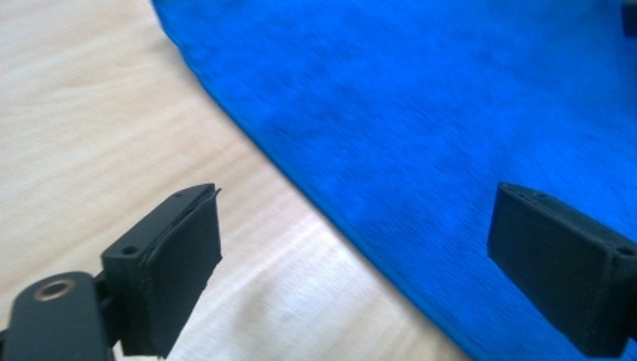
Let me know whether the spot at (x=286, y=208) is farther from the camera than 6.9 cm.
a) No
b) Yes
b) Yes
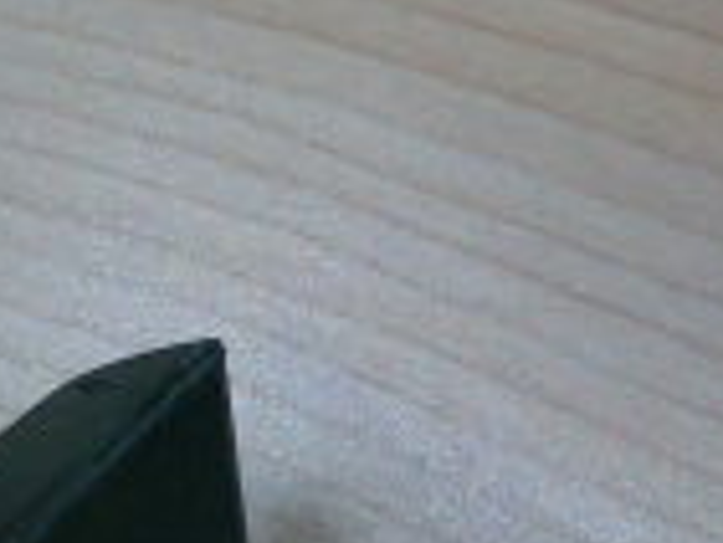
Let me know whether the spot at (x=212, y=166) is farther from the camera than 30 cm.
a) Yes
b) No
b) No
